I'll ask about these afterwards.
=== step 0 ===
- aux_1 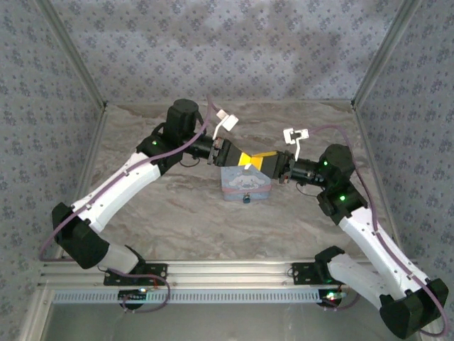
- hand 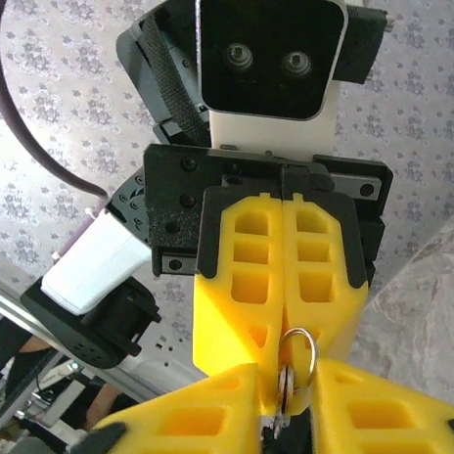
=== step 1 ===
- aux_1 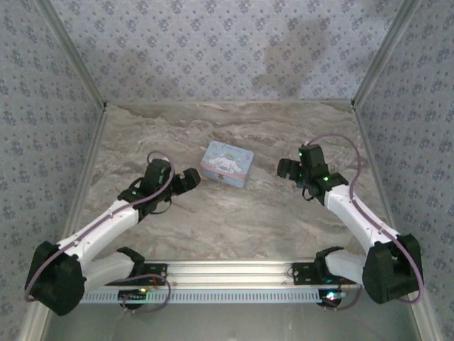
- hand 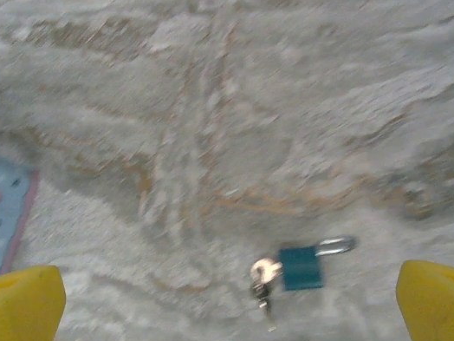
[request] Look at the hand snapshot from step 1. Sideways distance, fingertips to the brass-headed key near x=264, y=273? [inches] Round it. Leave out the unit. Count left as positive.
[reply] -1
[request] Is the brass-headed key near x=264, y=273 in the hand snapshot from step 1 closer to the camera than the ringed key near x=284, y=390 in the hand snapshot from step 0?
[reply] No.
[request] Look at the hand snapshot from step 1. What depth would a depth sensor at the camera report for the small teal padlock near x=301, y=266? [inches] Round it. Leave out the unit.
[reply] 8
